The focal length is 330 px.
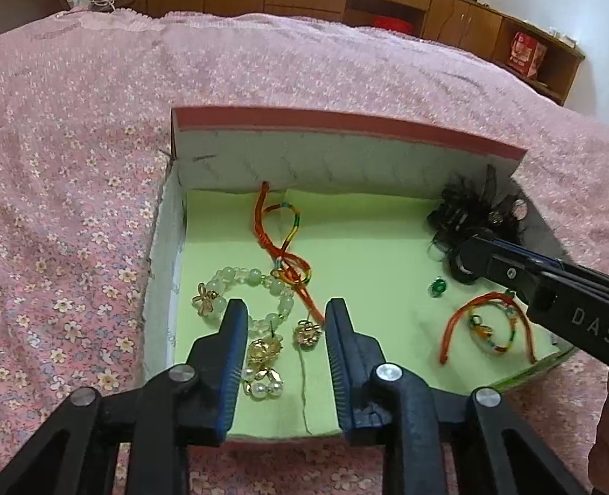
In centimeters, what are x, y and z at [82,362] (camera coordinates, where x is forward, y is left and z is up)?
(13.7, 11.4, -6.2)

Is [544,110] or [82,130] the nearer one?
[82,130]

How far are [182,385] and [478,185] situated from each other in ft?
0.85

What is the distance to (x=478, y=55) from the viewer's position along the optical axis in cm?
174.7

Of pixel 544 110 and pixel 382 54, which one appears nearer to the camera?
pixel 544 110

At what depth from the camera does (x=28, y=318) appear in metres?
0.14

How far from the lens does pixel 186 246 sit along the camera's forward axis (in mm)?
208

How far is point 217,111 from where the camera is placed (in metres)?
0.17

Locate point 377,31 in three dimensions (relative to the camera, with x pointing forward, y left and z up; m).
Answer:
(0.933, -0.261, 0.725)

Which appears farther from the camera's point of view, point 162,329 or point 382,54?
point 382,54

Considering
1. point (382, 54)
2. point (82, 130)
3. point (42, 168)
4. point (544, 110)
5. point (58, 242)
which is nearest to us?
point (58, 242)

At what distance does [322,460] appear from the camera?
13.5 centimetres

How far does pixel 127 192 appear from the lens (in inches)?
9.12

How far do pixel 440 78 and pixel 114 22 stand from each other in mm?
939

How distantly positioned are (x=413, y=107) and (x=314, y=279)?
0.997ft

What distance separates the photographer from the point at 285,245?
214mm

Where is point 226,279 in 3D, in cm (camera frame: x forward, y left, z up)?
(19.3, 4.6, -1.9)

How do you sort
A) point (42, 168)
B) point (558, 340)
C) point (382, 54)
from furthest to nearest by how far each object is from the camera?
point (382, 54) > point (42, 168) > point (558, 340)

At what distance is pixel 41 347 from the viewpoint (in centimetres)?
13.4

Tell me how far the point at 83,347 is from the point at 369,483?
16.1 centimetres

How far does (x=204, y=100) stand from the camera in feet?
1.08

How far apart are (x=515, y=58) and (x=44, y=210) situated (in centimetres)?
239.2

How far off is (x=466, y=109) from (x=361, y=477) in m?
0.47
